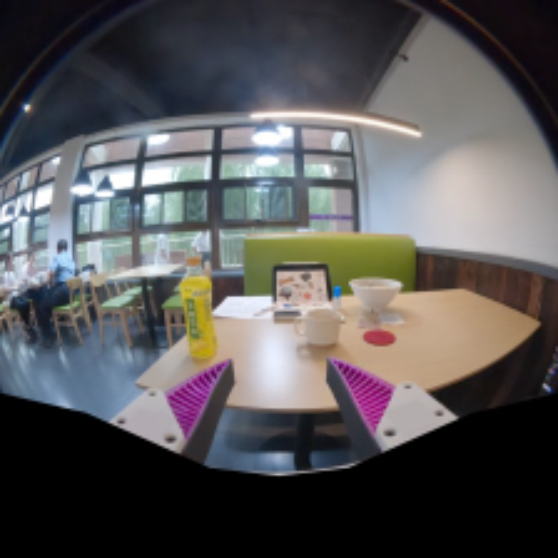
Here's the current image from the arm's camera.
Input: As seen in the photo, which lies farther from the camera: the small upright tablet screen at (302,285) or the spot at (280,227)?
Output: spot at (280,227)
Input: I want to know how far the slim curved light strip at (337,118) is from the camera. Report lengths in m. Number only.
Output: 1.09
Input: For the log: distance between the white cup at (320,325) and the tall yellow carton-like container at (200,315)? Report lengths in m. Number only.
Output: 0.27
